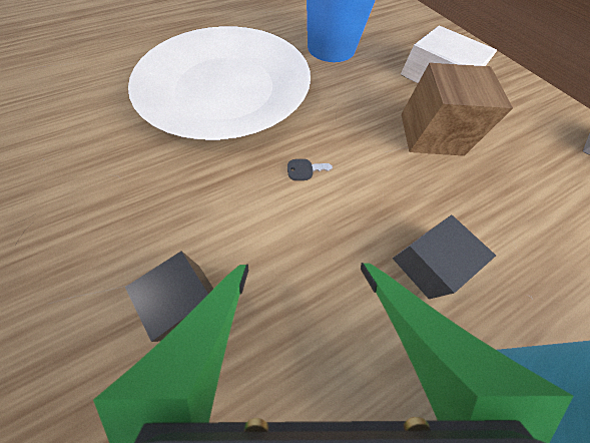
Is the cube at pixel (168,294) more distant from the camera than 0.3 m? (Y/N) N.
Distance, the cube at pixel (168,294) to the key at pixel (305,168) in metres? 0.143
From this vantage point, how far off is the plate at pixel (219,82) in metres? 0.253
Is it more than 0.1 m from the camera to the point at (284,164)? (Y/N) Y.
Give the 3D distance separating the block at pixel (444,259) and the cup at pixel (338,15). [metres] 0.254
